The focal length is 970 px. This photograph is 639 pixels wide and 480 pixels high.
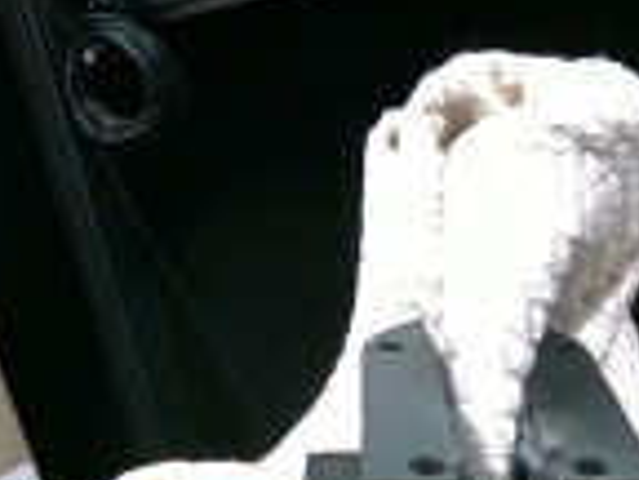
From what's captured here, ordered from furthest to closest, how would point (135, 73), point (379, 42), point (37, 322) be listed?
point (37, 322), point (135, 73), point (379, 42)

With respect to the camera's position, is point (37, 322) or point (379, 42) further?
point (37, 322)

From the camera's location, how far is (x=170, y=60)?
131.8 cm

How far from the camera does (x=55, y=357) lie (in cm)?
148.7

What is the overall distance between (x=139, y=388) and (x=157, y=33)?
525mm

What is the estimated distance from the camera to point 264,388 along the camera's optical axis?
4.721 ft

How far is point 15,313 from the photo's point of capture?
144.9 centimetres

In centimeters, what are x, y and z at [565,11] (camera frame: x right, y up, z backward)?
(25.8, 23.6, -101.2)

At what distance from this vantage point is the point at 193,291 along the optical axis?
1.46 m

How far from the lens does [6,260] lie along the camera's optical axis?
4.705 feet

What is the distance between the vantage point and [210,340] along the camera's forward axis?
1470 mm

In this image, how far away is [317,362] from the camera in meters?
1.36

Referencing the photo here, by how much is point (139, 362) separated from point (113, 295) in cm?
10.9

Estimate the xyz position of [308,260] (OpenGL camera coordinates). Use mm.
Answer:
(-12, -29, -1315)

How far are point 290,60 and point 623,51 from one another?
428 millimetres

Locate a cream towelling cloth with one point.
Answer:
(539, 220)

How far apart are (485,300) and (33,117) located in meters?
1.40

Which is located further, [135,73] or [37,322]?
[37,322]
